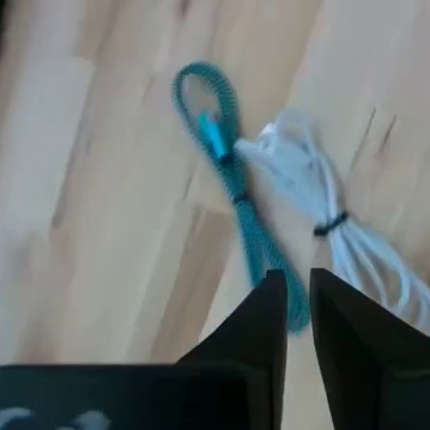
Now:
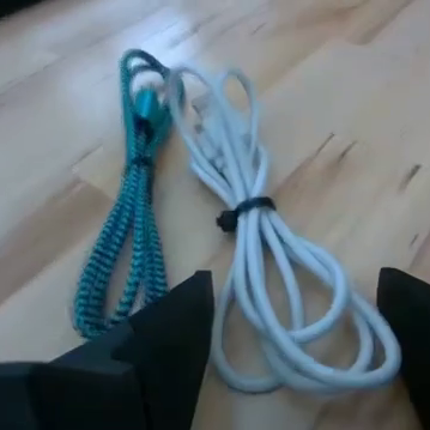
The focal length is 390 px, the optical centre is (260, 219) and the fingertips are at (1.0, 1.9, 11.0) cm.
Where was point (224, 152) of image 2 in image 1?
[297, 185]
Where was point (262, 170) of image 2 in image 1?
[330, 186]
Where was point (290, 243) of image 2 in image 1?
[368, 245]
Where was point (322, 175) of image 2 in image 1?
[376, 157]
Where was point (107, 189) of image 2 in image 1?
[221, 210]
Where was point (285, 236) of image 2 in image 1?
[363, 240]
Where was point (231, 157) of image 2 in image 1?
[305, 190]
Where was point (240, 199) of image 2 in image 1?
[323, 220]
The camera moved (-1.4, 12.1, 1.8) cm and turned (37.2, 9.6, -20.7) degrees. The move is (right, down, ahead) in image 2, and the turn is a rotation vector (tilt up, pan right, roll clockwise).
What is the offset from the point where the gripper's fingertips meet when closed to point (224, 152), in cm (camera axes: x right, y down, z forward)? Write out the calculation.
Same point in image 1: (297, 185)
Lens distortion: small
With the camera's turn undone = (297, 185) rotated by (-37.2, -9.6, 20.7) degrees = (190, 465)
Disparity in y = 465 - 152 = 313 px
Pixels from centre = 465 - 219 = 246 px
Depth = (focal length × move down - pixels from centre × move ahead) / disparity = (390 × 12.1 - 246 × 1.8) / 313 = (4719 - 442.8) / 313 = 4276.2 / 313 = 13.7 cm
Right of the camera = (x - centre x) × depth / focal length = (224 - 260) × 13.7 / 390 = -1.3 cm
Down from the camera = (y - centre y) × depth / focal length = (152 - 219) × 13.7 / 390 = -2.4 cm
From the fingertips = (right, down, depth) - fingertips = (-1.3, -2.4, 13.7) - (1.0, 1.9, 11.0) = (-2.3, -4.3, 2.7) cm
Between the fingers? no
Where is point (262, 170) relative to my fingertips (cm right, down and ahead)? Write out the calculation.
Same point in image 1: (330, 186)
Lens distortion: small
With the camera's turn undone = (330, 186) rotated by (-37.2, -9.6, 20.7) degrees = (226, 480)
Disparity in y = 480 - 170 = 310 px
Pixels from centre = 480 - 219 = 261 px
Depth = (focal length × move down - pixels from centre × move ahead) / disparity = (390 × 12.1 - 261 × 1.8) / 310 = (4719 - 469.8) / 310 = 4249.2 / 310 = 13.7 cm
Right of the camera = (x - centre x) × depth / focal length = (262 - 260) × 13.7 / 390 = 0.1 cm
Down from the camera = (y - centre y) × depth / focal length = (170 - 219) × 13.7 / 390 = -1.7 cm
From the fingertips = (right, down, depth) - fingertips = (0.1, -1.7, 13.7) - (1.0, 1.9, 11.0) = (-0.9, -3.6, 2.7) cm
Between the fingers? no
